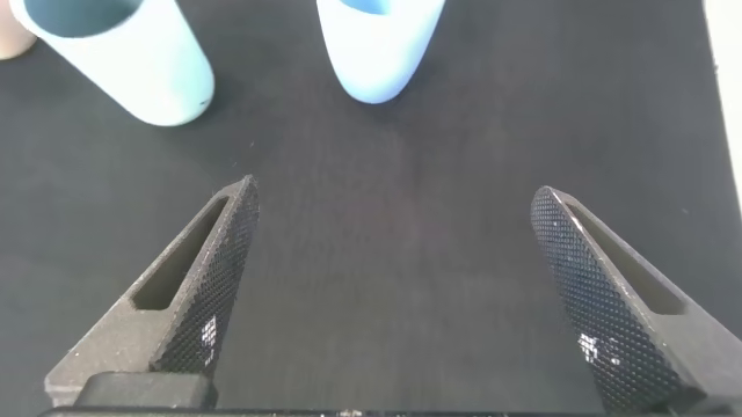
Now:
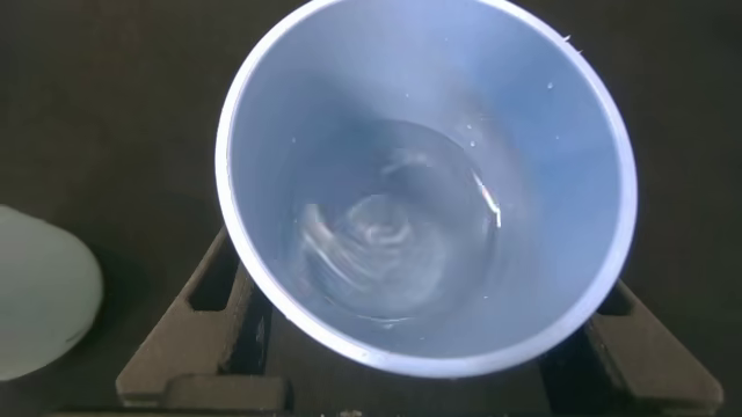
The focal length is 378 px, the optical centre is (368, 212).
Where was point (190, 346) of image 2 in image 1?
on the gripper
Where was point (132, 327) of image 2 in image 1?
[231, 109]
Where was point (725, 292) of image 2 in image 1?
[618, 103]
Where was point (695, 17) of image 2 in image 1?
out of view
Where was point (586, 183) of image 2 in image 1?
out of view
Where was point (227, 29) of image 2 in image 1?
out of view
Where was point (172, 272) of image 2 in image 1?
[253, 80]
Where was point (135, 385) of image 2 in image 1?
on the gripper
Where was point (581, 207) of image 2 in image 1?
out of view
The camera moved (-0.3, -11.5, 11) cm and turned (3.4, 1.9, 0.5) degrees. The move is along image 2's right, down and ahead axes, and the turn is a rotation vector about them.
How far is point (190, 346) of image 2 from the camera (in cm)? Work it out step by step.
In image 1: it moves with the camera, so can't triangulate
Estimated depth ≈ 6.9 cm
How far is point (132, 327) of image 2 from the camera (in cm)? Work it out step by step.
In image 1: (231, 109)
Lens distortion: small
With the camera's turn undone = (231, 109) rotated by (-3.4, -1.9, -0.5) degrees = (218, 133)
Shift in y = 133 - 327 = -194 px
Pixels from centre = 133 - 212 = -79 px
Depth = (focal length · move down - pixels from centre · move ahead) / shift = (378 · (-11.5) - (-79) · 11) / (-194) = (-4347 - (-869)) / (-194) = -3478 / (-194) = 17.9 cm
